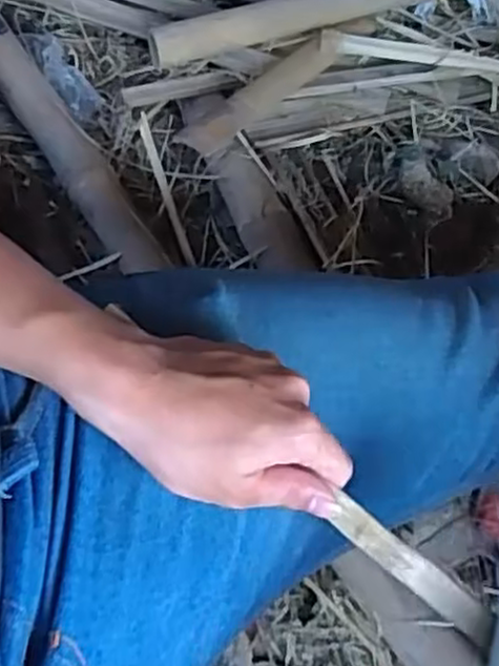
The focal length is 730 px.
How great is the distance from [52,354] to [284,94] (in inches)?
18.95

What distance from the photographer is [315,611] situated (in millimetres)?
634

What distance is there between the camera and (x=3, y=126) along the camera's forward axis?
0.793m

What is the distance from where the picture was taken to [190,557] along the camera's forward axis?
1.378 ft

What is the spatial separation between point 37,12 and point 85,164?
0.746 feet

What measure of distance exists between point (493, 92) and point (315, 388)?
528 millimetres

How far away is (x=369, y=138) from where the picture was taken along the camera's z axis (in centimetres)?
78.9

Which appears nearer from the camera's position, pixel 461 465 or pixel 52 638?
pixel 52 638

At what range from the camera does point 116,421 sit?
0.370 meters

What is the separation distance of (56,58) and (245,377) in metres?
0.538

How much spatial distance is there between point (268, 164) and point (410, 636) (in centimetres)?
42.9

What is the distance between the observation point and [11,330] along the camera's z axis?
1.201 feet

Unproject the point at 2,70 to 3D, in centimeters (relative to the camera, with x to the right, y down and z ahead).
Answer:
(-27.0, -28.6, 76.8)

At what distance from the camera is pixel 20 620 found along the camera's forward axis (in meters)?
0.348

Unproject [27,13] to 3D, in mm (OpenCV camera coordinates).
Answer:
(-259, -370, 801)

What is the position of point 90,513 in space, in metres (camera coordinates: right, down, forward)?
(-0.077, 0.083, 0.396)

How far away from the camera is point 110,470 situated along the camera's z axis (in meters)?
0.408

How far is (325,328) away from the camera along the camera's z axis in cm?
47.9

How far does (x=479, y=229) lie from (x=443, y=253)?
0.065 meters
